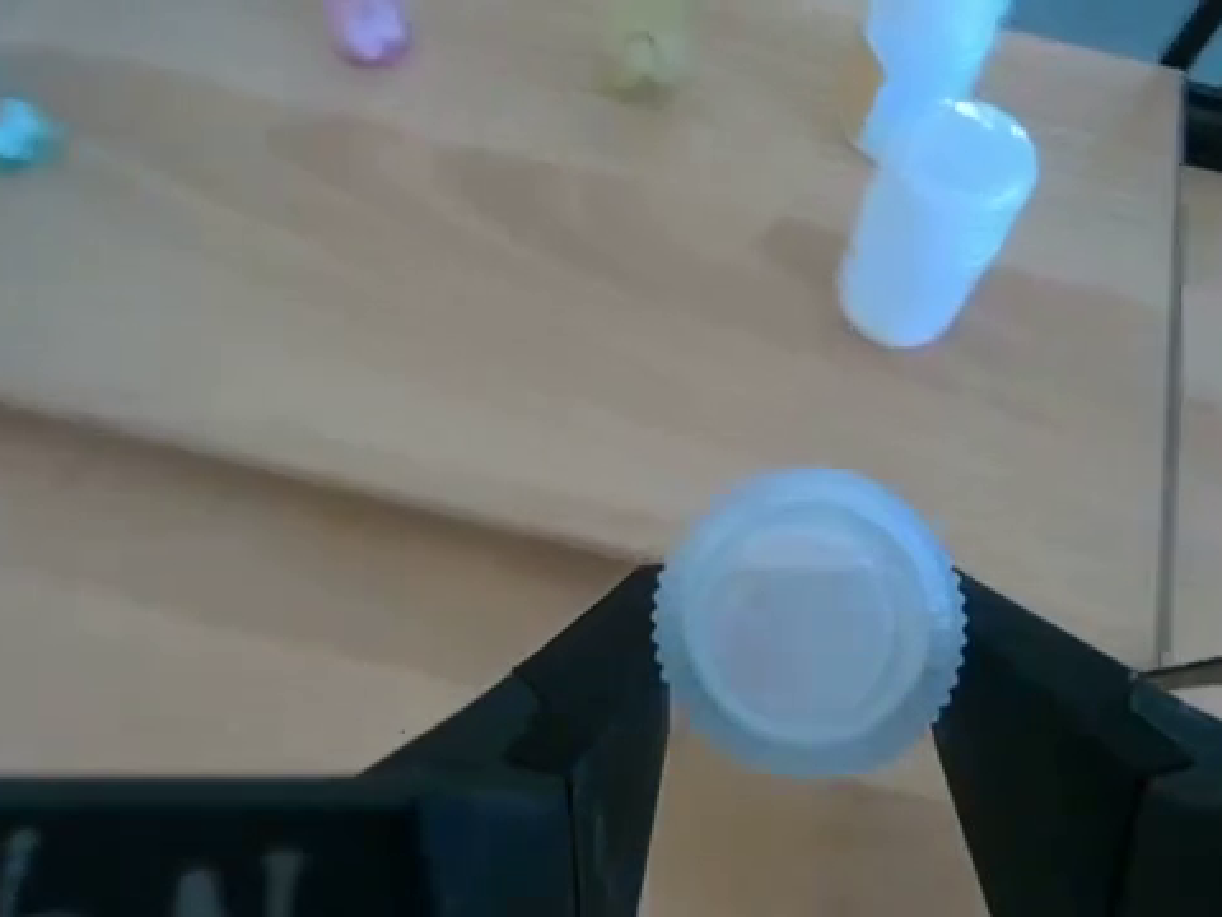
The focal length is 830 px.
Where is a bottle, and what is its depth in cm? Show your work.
Pixel: (808, 622)
Edge pixels: (655, 622), (963, 622)
Span in the image = 963 − 655 = 308 px
Actual span ≈ 3.2 cm
Distance = focal length × actual span ÷ span in the image = 830 × 3.2 ÷ 308 = 8.6 cm
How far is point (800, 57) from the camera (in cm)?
25.1
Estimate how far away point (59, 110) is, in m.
0.23
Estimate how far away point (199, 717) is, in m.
0.23
